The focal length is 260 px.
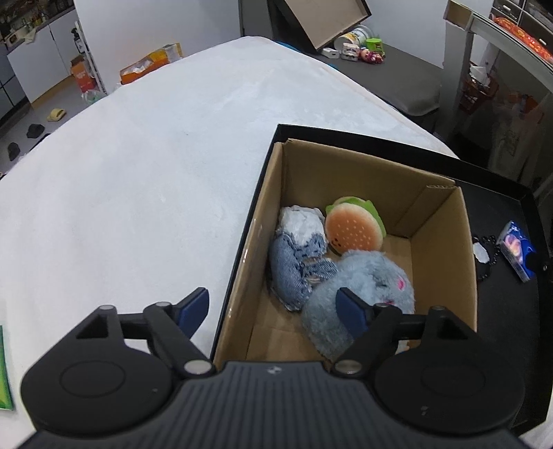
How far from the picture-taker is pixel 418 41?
1.872 ft

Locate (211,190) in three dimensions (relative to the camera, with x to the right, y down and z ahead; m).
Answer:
(-0.072, -0.046, 0.288)

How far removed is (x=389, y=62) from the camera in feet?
1.845

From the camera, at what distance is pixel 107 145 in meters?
0.347

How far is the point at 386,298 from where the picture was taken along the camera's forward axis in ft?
0.520

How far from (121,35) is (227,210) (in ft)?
4.482

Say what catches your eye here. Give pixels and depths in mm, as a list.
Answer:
- cardboard box (439, 221): 188 mm

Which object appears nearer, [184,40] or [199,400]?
[199,400]

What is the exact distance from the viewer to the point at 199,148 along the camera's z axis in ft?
1.066

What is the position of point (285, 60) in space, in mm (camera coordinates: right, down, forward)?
(23, -350, 448)

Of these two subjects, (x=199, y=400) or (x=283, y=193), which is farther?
(x=283, y=193)

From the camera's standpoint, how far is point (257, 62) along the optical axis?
17.73 inches

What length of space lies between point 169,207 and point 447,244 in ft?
0.926

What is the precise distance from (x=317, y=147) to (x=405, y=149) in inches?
6.69

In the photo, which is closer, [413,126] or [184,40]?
[413,126]

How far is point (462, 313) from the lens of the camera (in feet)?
0.435

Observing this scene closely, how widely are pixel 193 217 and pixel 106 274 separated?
12.1cm

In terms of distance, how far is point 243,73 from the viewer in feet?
1.406
